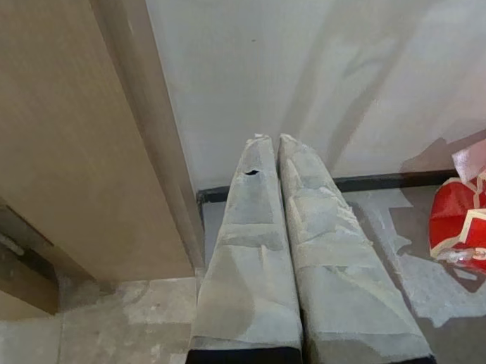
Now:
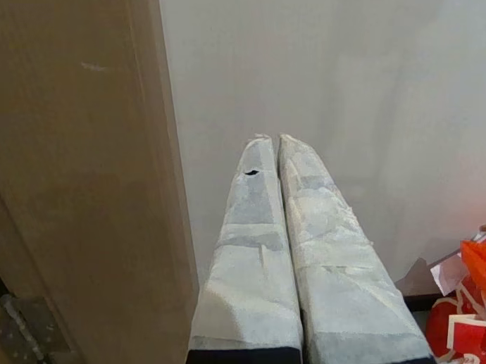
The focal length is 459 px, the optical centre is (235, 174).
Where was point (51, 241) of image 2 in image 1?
out of view
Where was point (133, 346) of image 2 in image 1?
[120, 243]
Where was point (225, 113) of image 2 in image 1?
out of view
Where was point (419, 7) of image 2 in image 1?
out of view
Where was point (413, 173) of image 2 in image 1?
[458, 48]
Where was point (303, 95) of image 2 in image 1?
out of view
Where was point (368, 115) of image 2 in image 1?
out of view
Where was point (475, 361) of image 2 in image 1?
out of view
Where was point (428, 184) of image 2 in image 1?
[473, 61]
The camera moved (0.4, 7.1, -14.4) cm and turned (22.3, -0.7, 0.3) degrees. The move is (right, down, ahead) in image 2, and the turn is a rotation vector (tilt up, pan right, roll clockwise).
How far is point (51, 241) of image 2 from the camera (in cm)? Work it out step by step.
Same point in image 1: out of view, so can't triangulate
Depth by eye ~ 55.0 cm
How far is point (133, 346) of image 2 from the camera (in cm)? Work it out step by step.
Same point in image 1: (120, 243)
Lens distortion: small
Corrected for the turn = (120, 243) rotated by (-22.3, 0.7, -0.3) degrees = (110, 448)
Shift in y = 448 - 346 = 102 px
Pixels from centre = 448 - 174 = 274 px
Depth = (focal length * move down - pixels from centre * move ahead) / shift = (459 * 7.1 - 274 * (-14.4)) / 102 = (3258.9 - (-3945.6)) / 102 = 7204.5 / 102 = 70.6 cm
